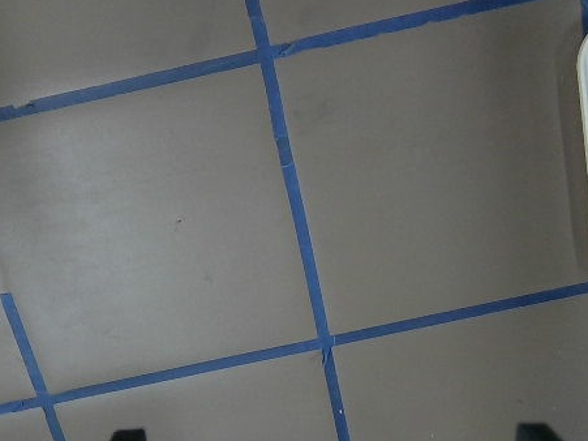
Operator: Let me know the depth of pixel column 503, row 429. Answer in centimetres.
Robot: 54.5 centimetres.
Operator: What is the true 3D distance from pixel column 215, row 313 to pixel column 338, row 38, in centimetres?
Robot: 23.9 centimetres.
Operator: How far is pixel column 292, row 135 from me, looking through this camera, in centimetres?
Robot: 46.3 centimetres.
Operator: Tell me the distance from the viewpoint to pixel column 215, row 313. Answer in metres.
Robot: 0.502 metres.
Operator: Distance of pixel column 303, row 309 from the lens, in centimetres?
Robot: 50.4 centimetres.
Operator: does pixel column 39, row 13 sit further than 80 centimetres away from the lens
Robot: No.
